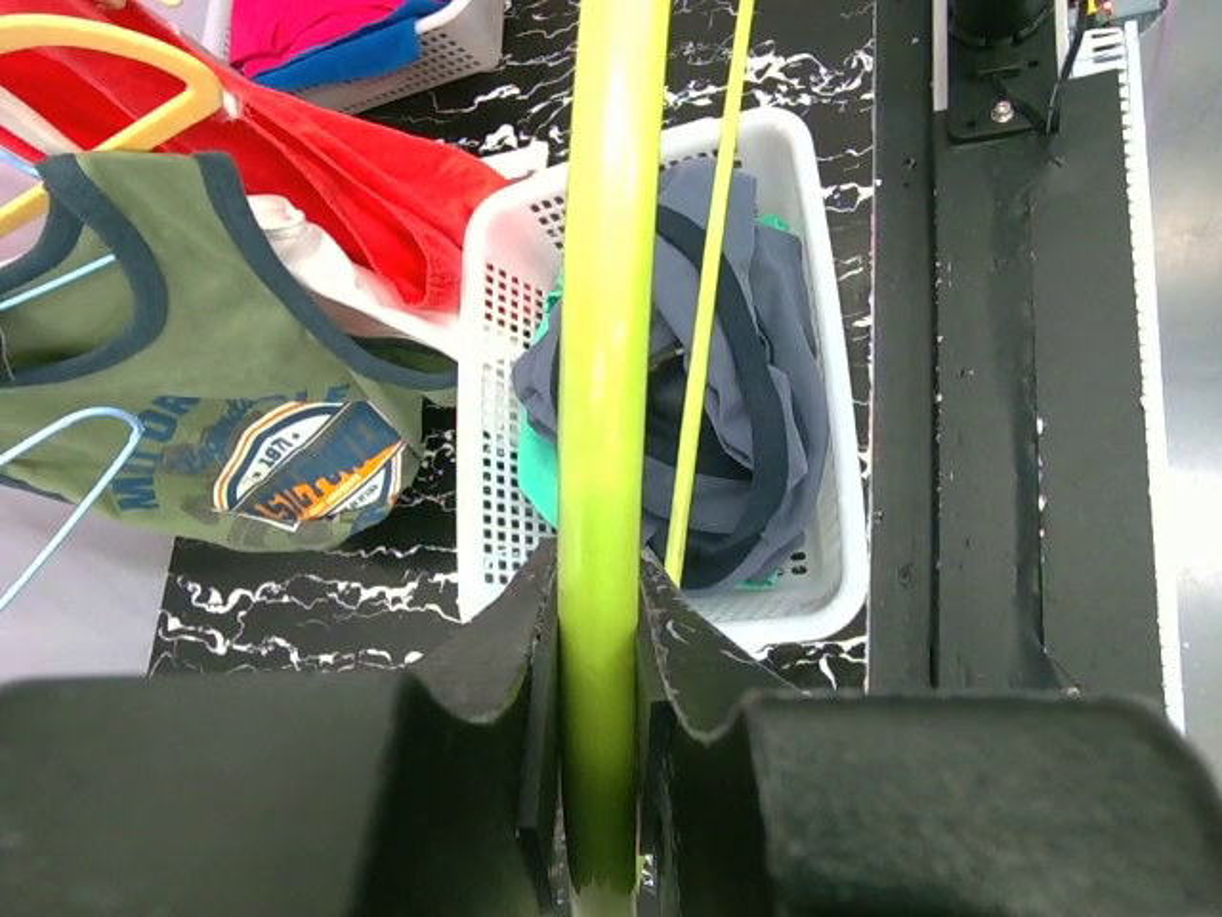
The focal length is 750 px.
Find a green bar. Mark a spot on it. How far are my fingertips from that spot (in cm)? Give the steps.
Where the fingertips would meet: pixel (604, 562), depth ≈ 14.9 cm
Green bar: pixel (621, 33), depth ≈ 9.3 cm
Forward = object depth − fingertip depth = 9.3 − 14.9 = -5.6 cm
Right of the fingertips ≈ 0.3 cm
Down from the fingertips ≈ -7.4 cm
Distance = √(forward² + right² + down²) = √((-5.6)² + 0.3² + (-7.4)²) = 9.3 cm
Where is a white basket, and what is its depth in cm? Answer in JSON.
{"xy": [516, 234], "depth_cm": 58.6}
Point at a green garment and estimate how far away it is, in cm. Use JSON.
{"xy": [281, 430], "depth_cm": 57.2}
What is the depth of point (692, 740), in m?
0.062
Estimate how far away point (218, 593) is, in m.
0.743
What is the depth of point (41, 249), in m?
0.369
